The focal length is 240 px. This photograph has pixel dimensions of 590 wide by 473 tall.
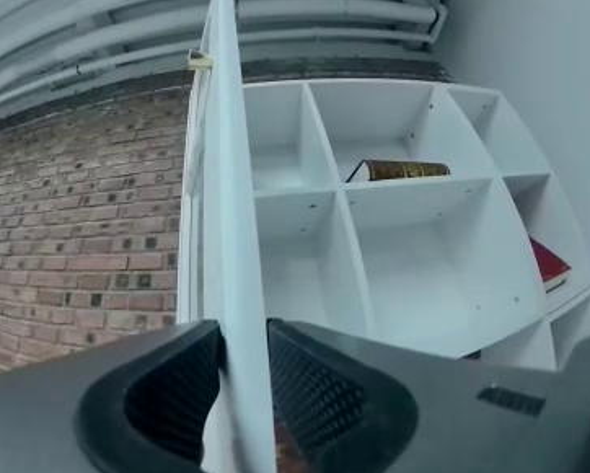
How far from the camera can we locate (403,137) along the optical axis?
2.656 feet

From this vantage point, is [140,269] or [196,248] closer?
[196,248]

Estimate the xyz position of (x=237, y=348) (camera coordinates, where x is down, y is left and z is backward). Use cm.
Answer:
(5.2, 2.5, -10.8)

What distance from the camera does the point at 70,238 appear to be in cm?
62.3

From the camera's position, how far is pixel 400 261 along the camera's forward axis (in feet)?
2.228

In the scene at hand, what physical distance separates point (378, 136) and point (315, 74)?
524mm

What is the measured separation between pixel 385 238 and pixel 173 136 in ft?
2.692

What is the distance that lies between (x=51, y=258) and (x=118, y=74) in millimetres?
1036

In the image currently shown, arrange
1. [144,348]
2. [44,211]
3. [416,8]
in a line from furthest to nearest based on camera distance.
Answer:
[416,8] → [44,211] → [144,348]

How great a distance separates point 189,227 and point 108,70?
4.311 ft

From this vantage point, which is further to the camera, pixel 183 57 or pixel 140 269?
pixel 183 57

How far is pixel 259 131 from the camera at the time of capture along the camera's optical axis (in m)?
0.667

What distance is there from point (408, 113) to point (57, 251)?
4.081 ft

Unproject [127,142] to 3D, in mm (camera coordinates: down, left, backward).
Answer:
(-367, 653, -780)

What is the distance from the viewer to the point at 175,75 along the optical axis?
951mm

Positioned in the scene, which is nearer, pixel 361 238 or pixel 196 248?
pixel 196 248

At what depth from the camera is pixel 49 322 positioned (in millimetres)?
525

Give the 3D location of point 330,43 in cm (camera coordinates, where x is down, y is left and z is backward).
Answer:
(-103.4, -24.0, -112.4)

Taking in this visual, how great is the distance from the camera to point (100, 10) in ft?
1.773

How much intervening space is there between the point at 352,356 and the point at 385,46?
5.506 ft

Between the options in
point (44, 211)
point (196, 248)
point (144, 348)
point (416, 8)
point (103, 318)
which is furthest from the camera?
point (416, 8)

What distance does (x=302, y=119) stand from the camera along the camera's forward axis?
0.612m

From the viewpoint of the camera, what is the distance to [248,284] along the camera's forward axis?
0.112 m
